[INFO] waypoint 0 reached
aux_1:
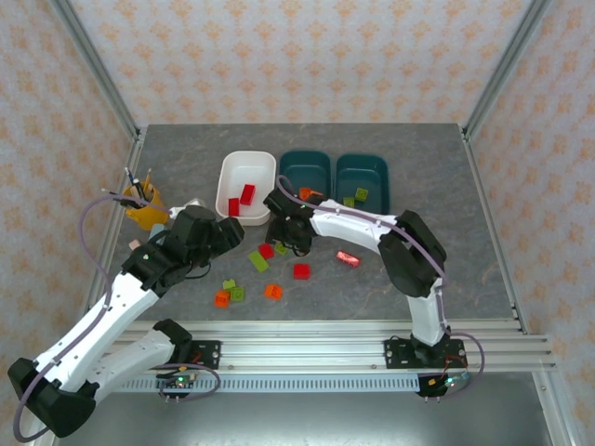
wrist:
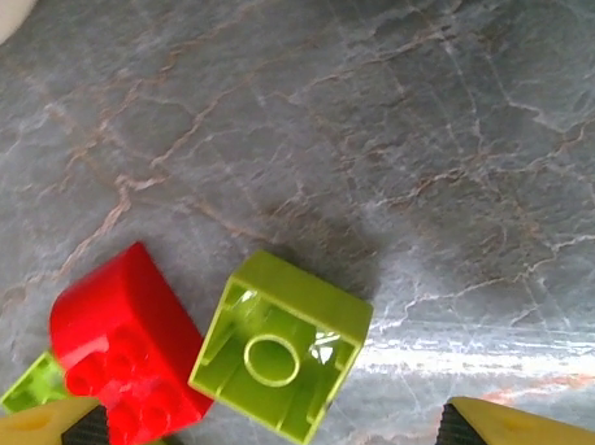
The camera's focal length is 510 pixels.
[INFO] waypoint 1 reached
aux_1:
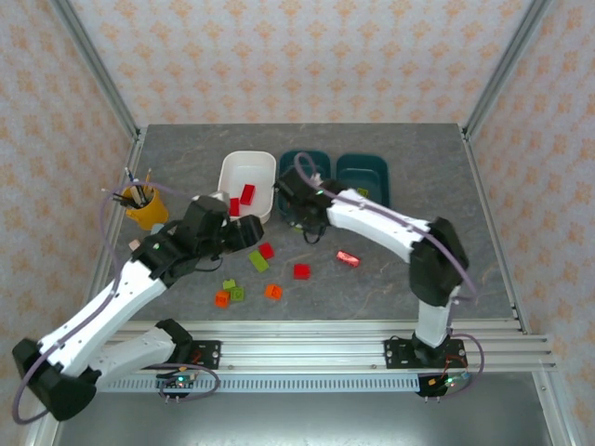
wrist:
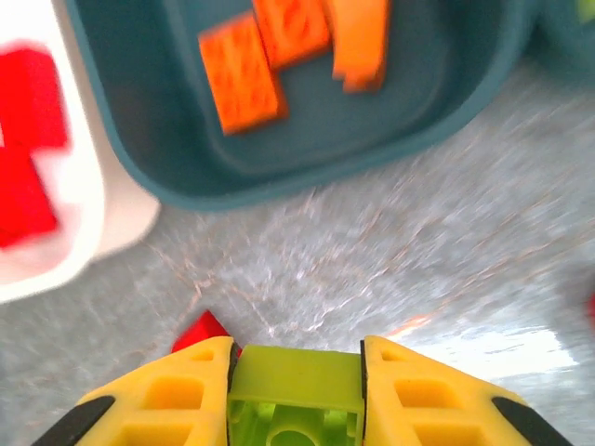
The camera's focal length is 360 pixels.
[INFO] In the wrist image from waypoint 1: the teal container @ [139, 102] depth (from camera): 6.7 in
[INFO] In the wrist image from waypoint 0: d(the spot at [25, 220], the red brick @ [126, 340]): 2.1 in
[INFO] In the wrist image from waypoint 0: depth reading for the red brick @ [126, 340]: 4.9 in
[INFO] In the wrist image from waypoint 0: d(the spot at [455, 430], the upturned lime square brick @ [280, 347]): 1.7 in
